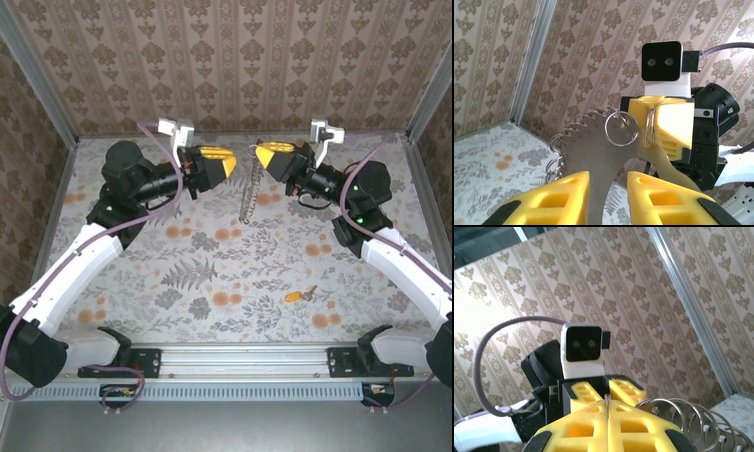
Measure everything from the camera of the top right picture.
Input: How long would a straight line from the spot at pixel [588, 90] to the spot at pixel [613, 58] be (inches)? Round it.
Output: Roughly 6 inches in a straight line.
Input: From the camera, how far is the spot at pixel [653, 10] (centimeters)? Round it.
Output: I'd estimate 63 centimeters.
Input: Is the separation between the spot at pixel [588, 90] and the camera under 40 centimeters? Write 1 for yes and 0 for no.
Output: 0
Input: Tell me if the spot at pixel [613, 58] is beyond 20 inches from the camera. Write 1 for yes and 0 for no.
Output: 1
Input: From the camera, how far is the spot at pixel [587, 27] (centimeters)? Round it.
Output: Roughly 70 centimeters from the viewpoint.
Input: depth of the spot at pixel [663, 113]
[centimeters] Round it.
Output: The depth is 12 centimeters.
